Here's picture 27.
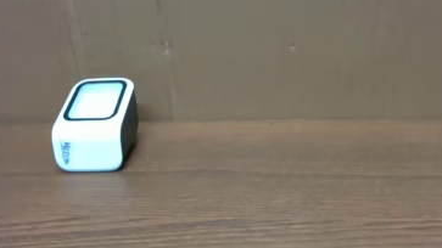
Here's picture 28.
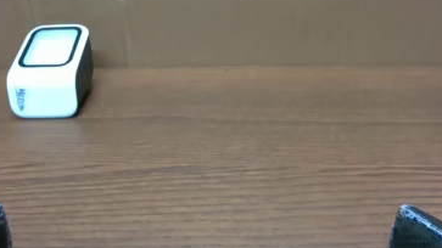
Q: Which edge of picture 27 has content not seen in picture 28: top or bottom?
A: Top
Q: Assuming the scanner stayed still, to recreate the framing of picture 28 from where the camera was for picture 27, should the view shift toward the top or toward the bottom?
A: Toward the bottom
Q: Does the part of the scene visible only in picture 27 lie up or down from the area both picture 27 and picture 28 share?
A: Up
